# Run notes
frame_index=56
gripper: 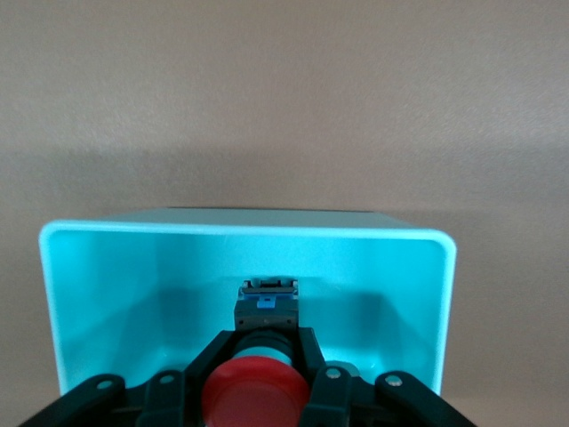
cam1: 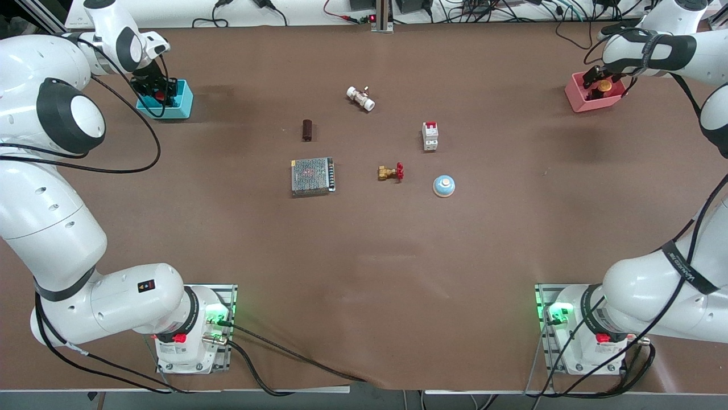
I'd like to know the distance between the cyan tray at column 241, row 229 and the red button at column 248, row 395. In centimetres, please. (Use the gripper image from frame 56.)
5.3 centimeters
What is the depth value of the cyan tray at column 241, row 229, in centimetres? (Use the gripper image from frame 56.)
12.0 centimeters
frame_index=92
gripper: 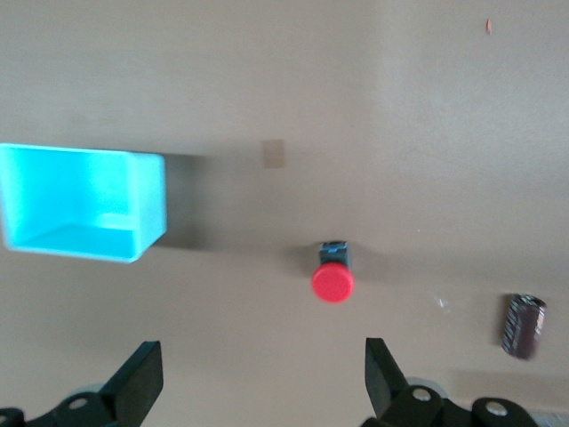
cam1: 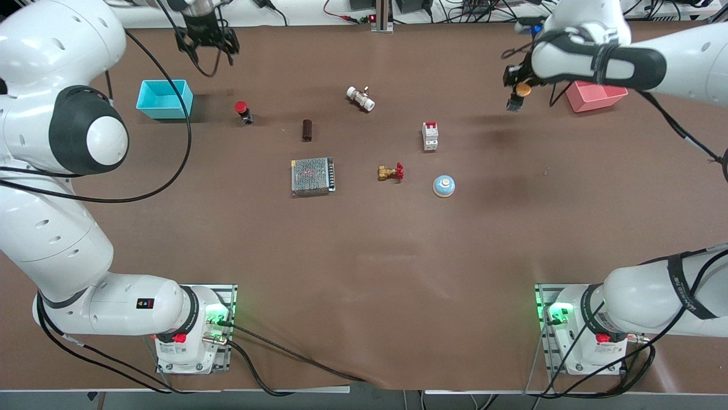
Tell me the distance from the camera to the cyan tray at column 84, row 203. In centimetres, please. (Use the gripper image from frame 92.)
41.2 centimeters
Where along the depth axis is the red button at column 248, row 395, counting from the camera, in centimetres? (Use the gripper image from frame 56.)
10.5 centimeters
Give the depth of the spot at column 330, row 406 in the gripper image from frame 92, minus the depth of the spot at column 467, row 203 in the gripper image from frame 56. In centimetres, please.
25.3 centimeters
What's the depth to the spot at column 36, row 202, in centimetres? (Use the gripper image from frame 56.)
19.6 centimeters
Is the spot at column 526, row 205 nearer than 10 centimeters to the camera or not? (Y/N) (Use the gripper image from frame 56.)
N
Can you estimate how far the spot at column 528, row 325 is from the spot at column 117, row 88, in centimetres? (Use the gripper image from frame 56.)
25.9 centimeters
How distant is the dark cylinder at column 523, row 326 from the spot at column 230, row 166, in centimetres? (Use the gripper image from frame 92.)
34.9 centimeters
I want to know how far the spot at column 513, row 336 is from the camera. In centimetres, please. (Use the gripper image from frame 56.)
19.3 centimeters
